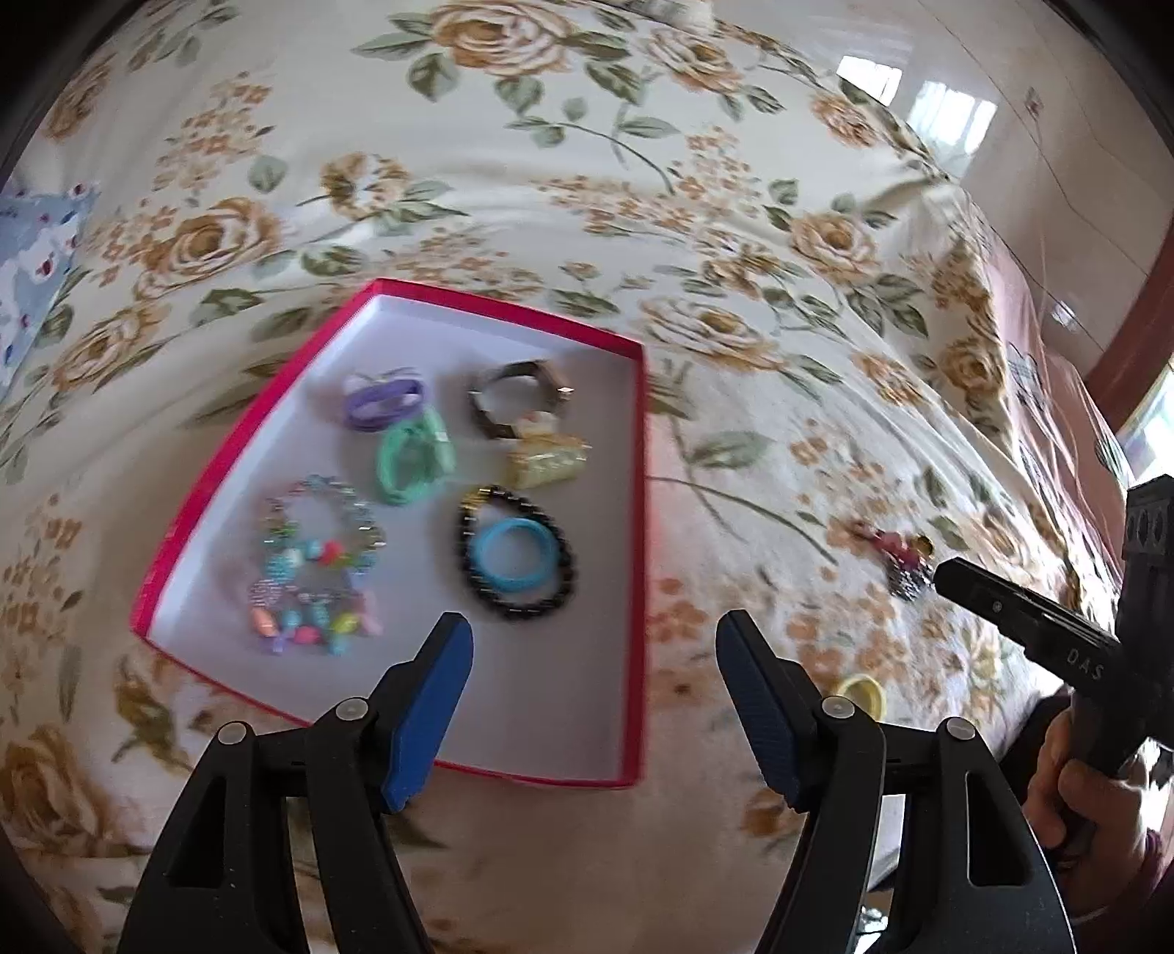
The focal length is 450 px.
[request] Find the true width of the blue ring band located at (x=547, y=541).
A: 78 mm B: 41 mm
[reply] B
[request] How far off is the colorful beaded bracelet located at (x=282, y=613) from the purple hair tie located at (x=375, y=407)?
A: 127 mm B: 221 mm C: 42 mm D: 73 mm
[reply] A
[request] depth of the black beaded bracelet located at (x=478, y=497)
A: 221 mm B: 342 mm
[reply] A
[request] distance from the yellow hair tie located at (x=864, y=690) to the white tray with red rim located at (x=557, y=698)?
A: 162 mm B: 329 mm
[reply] A
